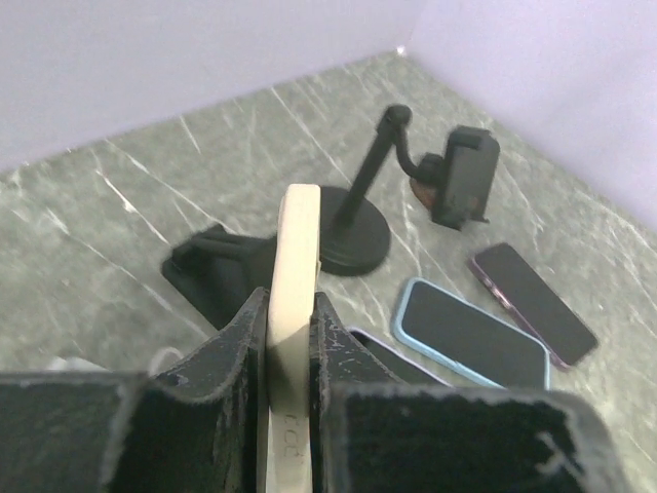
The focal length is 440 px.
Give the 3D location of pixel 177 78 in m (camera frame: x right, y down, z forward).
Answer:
(-0.164, -0.181, 0.473)

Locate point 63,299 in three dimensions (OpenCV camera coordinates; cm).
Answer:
(-19.9, 4.0, 32.3)

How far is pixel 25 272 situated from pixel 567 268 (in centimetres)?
57.0

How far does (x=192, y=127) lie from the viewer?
0.49 meters

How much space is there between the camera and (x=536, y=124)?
0.78 metres

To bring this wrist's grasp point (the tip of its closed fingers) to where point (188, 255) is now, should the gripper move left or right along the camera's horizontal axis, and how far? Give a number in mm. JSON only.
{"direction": "left", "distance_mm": 104}

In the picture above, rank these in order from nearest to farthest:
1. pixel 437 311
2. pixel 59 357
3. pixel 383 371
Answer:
1. pixel 383 371
2. pixel 59 357
3. pixel 437 311

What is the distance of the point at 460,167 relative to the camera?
32.2 centimetres

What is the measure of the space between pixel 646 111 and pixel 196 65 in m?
0.65

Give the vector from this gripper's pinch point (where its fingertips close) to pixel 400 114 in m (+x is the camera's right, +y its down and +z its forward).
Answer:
(0.068, -0.122, 0.203)

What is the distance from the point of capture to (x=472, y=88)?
0.82m

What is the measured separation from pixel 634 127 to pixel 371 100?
1.349ft

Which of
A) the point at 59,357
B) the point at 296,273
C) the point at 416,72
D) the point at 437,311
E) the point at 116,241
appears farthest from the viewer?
the point at 416,72

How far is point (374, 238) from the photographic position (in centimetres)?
45.1

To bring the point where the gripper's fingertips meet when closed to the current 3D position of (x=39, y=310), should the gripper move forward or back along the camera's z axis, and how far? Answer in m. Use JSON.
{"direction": "forward", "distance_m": 0.162}

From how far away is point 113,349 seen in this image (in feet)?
1.02

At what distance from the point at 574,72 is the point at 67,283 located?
76.3cm

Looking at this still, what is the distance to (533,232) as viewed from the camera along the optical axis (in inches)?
22.78

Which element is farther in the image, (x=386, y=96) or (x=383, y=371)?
(x=386, y=96)

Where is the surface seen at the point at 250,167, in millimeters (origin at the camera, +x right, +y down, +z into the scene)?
(-85, -86, 482)

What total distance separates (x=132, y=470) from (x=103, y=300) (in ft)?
1.09

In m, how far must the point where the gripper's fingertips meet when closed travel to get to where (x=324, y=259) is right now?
0.27

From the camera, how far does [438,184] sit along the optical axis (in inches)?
13.11

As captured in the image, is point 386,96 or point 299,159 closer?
point 299,159

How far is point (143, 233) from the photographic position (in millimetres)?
383

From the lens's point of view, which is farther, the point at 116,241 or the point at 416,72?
the point at 416,72

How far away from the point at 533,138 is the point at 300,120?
455mm
